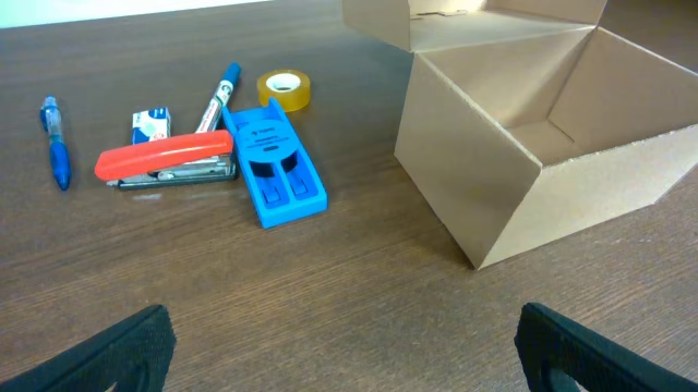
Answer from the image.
Which side should I shove the stapler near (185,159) from, left or right, so it slides out of the frame across the more distant side edge?
=> Left
Suppose you trimmed away the right half of the picture. Would most of the stapler remain?
=> Yes
Should the gripper head right in the camera's view if it wants to get sideways closer to the yellow tape roll?
=> No
